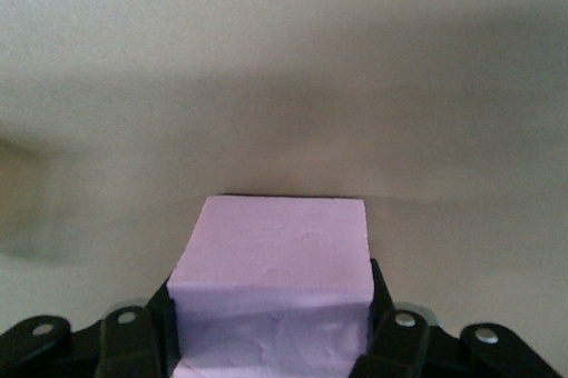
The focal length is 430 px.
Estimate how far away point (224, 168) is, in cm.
17.0
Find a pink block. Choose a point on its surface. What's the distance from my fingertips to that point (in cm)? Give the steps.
Where the fingertips would meet: pixel (279, 292), depth ≈ 16.4 cm
Pink block: pixel (270, 286), depth ≈ 12.0 cm
Forward = object depth - fingertip depth = 12.0 - 16.4 = -4.4 cm
Right of the fingertips ≈ 0.0 cm
Down from the fingertips ≈ -1.8 cm
Distance = √(forward² + right² + down²) = √((-4.4)² + 0.0² + (-1.8)²) = 4.8 cm
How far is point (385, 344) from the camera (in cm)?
10.1
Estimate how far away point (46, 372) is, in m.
0.100
